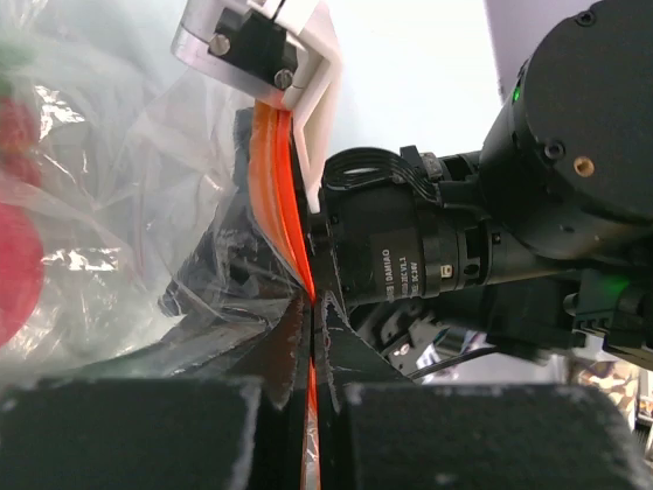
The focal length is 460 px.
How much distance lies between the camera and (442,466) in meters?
0.031

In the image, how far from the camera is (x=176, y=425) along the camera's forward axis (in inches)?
1.26

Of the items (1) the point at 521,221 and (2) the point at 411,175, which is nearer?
(1) the point at 521,221

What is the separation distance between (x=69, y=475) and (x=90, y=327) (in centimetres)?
24.4

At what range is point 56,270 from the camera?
0.758 ft

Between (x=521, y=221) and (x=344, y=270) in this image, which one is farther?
(x=344, y=270)

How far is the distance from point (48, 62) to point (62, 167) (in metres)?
0.052

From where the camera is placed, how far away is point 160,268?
269mm

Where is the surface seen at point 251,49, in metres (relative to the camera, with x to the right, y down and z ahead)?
(-0.021, -0.054, 0.126)

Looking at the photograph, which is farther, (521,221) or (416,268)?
(416,268)

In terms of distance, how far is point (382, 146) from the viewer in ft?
1.342

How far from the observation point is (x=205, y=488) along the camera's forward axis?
3.0 centimetres

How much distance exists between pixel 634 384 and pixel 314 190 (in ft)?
3.032

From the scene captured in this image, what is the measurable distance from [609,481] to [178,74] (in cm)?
28.5

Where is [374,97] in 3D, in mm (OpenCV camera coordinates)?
(41, -128, 395)

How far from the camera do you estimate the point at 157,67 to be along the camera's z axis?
257 mm

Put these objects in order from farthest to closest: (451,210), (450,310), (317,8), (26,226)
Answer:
(450,310) > (26,226) > (451,210) > (317,8)

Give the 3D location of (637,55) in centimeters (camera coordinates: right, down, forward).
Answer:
(7.8, -4.7, 11.4)

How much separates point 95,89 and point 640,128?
9.51 inches

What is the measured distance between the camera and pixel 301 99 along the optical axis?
0.449ft

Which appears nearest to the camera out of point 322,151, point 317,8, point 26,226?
point 317,8

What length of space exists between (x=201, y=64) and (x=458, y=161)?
0.109 m

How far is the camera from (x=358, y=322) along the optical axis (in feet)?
1.325
